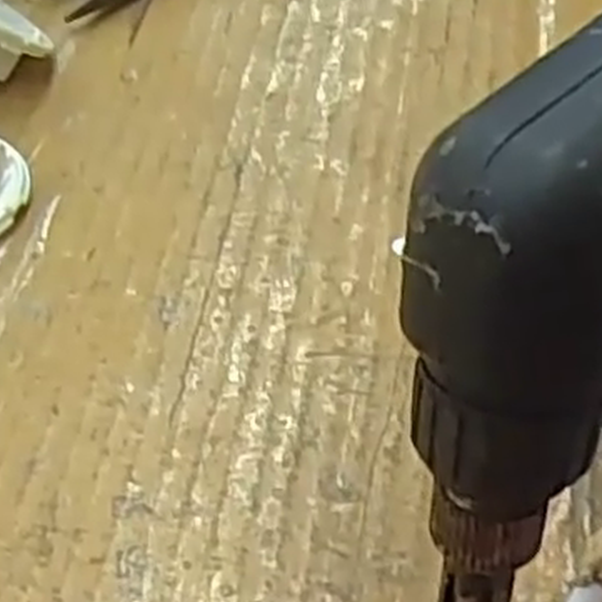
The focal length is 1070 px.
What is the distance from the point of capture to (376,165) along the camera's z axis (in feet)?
0.854

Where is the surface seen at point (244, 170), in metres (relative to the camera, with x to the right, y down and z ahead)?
(-0.014, -0.031, 0.257)

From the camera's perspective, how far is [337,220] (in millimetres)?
249

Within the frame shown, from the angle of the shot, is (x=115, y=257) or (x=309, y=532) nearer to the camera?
(x=309, y=532)

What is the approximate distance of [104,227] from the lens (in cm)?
24.5

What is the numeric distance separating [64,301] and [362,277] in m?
0.066

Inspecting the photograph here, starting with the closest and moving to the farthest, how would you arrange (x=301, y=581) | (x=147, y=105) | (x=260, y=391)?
1. (x=301, y=581)
2. (x=260, y=391)
3. (x=147, y=105)

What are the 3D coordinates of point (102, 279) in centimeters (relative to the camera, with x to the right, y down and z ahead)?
(-4.4, -0.5, 23.6)

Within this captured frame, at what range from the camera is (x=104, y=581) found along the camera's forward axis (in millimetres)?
192

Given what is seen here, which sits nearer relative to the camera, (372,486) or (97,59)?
(372,486)

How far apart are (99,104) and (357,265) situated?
3.28 inches

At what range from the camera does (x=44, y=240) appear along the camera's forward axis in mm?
242

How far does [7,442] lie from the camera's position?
0.689 ft

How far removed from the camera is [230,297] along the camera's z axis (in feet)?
0.766

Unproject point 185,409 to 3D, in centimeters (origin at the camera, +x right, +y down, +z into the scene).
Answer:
(-2.3, 2.2, 21.5)

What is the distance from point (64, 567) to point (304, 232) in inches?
3.73

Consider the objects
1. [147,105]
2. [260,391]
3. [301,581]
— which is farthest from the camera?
[147,105]

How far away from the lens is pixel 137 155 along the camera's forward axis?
259 millimetres

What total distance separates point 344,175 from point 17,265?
80 millimetres

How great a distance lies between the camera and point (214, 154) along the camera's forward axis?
0.857ft

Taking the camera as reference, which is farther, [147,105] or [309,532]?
[147,105]

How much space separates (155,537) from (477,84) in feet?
0.495
